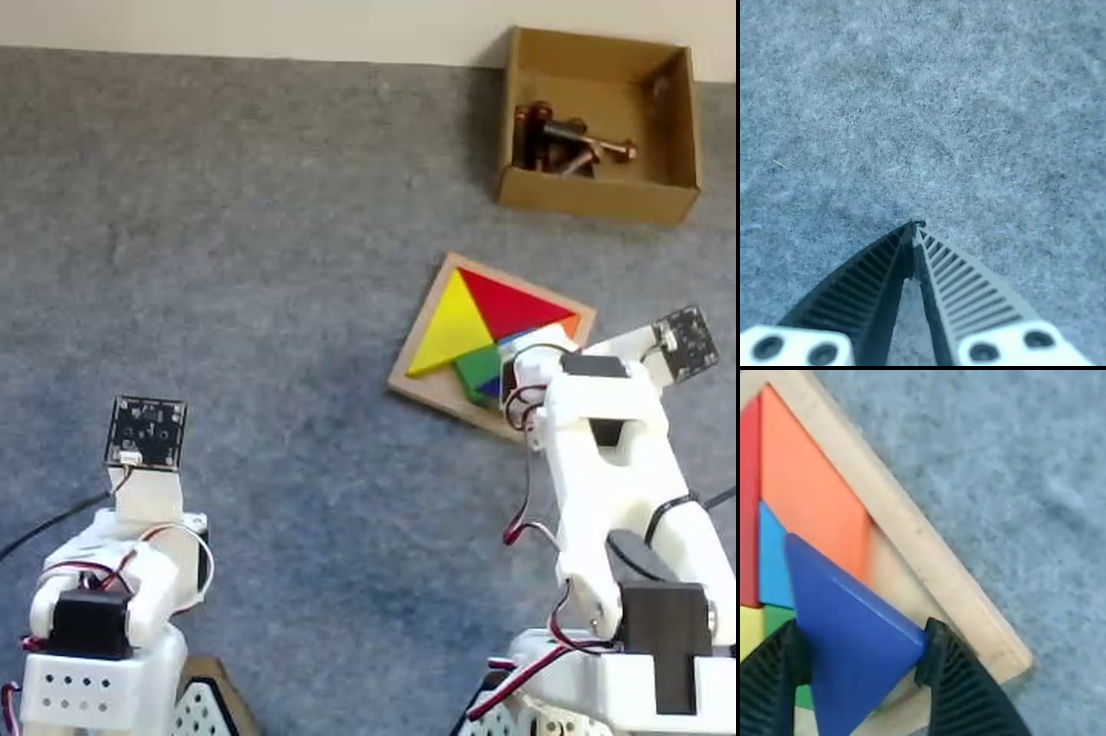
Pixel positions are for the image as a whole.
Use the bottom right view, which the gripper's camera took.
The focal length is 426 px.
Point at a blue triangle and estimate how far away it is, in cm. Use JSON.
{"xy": [842, 613], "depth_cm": 11.5}
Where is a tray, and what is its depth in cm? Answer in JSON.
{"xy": [942, 580], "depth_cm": 12.0}
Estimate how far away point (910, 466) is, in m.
0.13
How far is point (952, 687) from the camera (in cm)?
9.6
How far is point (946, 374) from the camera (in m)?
0.12
